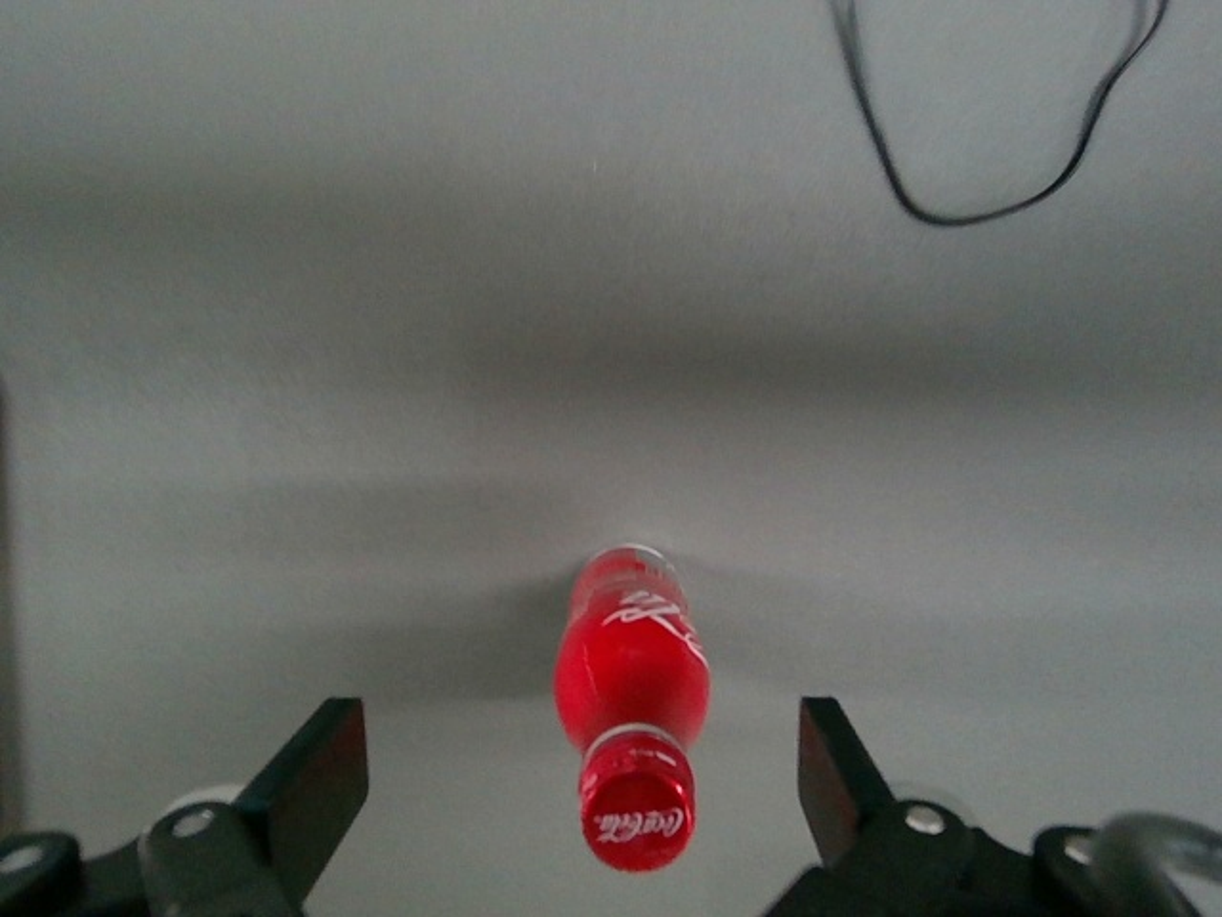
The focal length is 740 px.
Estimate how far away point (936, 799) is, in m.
0.358
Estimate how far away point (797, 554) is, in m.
0.348
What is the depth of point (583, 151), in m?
0.331
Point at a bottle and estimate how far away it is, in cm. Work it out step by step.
Pixel: (631, 663)
Edge pixels: (562, 722), (710, 693)
Size in pixels = sqrt((710 - 562)^2 + (722 - 693)^2) = 151 px
Physical size ≈ 4.5 cm
Depth = focal length * physical size / size in pixels = 740 * 4.5 / 151 = 22.1 cm
